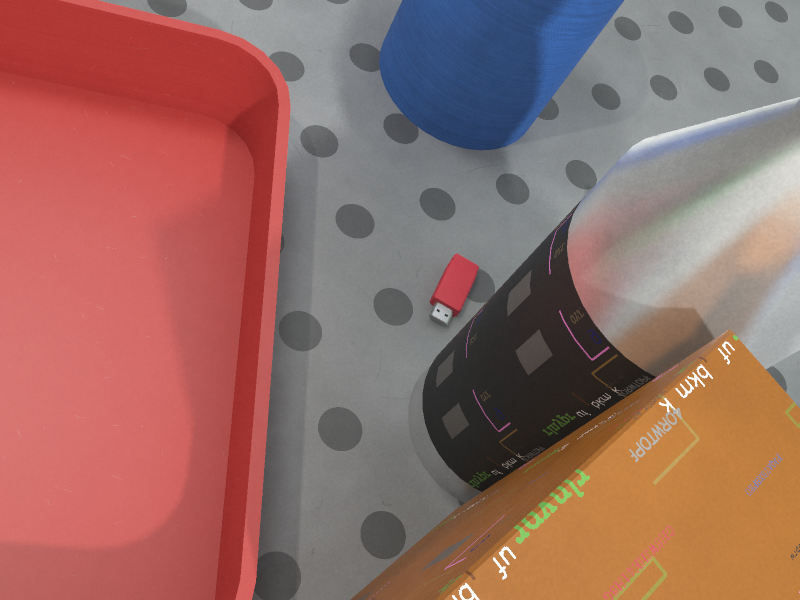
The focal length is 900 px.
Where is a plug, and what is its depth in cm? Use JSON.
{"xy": [452, 289], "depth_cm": 35.4}
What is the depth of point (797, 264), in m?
0.192
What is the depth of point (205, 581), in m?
0.277
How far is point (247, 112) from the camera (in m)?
0.344
